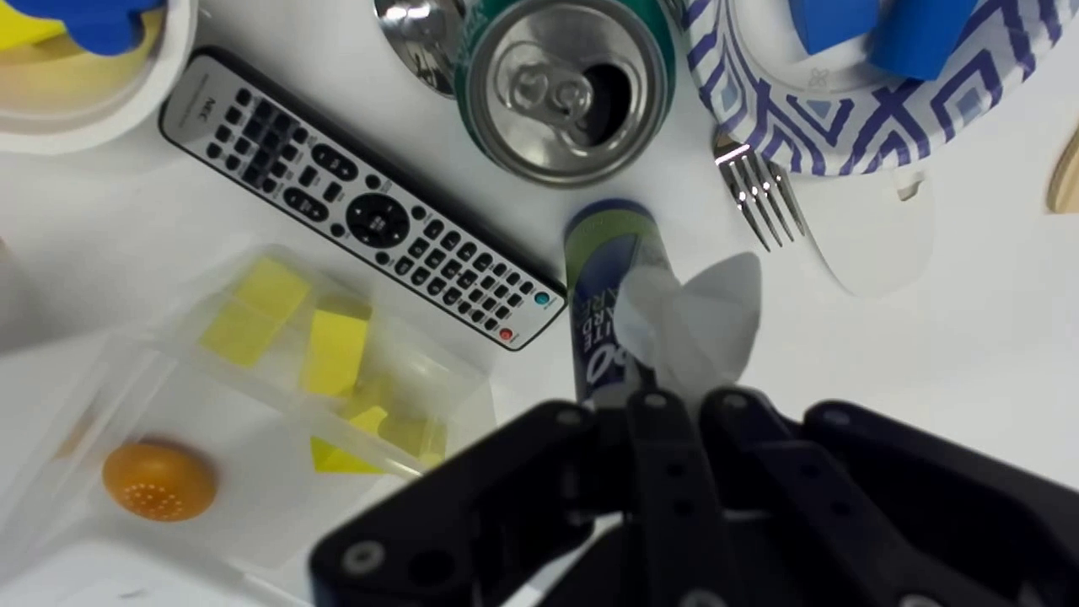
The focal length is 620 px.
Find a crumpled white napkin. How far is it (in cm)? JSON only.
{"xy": [700, 325], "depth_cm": 15.6}
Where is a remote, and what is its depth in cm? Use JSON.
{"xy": [362, 202], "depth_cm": 28.9}
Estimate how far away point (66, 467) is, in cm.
41.8
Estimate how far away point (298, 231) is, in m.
0.321
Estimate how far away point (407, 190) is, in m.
0.287
